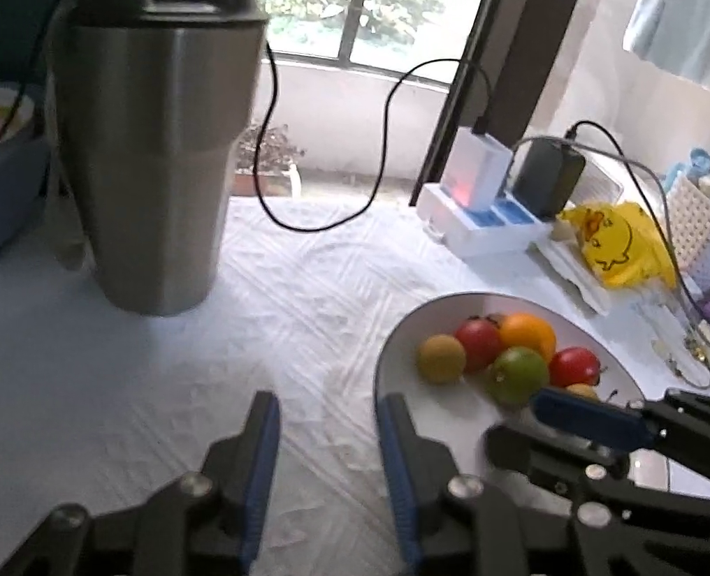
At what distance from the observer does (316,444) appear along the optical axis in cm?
18.1

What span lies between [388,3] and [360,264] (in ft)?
5.83

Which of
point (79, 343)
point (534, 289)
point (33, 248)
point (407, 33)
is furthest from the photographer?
point (407, 33)

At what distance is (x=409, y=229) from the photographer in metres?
0.34

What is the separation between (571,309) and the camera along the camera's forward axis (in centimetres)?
31.3

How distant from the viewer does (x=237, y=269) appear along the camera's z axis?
0.25m

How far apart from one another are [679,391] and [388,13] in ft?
6.28

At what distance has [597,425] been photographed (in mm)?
152

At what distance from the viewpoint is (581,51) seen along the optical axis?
170.4cm

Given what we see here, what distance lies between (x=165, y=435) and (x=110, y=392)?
3.5 cm

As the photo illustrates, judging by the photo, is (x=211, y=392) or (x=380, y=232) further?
(x=380, y=232)

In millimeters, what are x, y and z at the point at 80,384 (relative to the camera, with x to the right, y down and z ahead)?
(-125, 44, 163)

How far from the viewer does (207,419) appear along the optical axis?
175 mm

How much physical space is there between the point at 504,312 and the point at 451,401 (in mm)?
67

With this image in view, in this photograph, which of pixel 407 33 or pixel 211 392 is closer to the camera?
pixel 211 392

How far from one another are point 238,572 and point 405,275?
0.24 metres

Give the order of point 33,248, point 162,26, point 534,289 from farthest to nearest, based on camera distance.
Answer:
point 534,289 > point 33,248 > point 162,26

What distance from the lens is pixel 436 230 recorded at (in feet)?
1.12

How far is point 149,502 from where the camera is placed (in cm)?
6.7

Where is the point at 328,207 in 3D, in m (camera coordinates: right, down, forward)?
(-0.020, -0.062, 0.328)

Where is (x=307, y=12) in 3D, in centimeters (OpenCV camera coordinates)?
(-17.7, -114.2, 150.2)

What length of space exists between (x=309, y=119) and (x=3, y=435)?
1.72 meters
